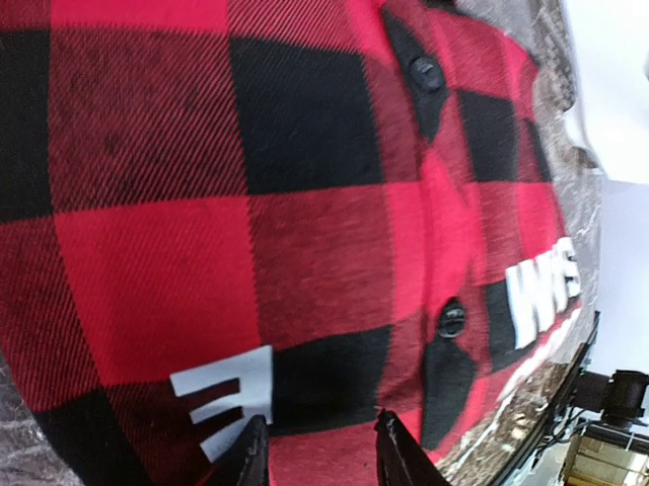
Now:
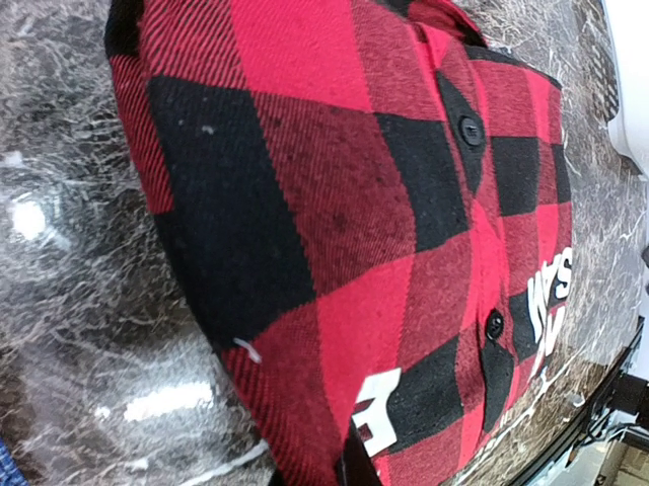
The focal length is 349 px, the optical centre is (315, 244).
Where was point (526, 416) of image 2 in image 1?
[490, 432]
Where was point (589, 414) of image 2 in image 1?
[552, 416]
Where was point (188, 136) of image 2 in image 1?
moved
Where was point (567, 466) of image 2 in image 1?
[532, 469]
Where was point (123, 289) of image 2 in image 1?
out of view
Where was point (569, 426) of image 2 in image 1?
[532, 432]
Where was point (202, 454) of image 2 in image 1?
out of view
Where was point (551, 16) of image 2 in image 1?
out of view
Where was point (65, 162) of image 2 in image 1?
out of view
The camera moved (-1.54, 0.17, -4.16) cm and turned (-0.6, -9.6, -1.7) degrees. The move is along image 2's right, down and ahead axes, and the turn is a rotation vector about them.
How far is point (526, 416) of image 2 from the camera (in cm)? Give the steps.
Match in image 1: (490, 432)
Lens distortion: too large to triangulate
Depth by eye ≈ 26.0 cm
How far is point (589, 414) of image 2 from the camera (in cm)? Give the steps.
Match in image 1: (552, 416)
Lens distortion: too large to triangulate
Depth by eye ≈ 35.5 cm
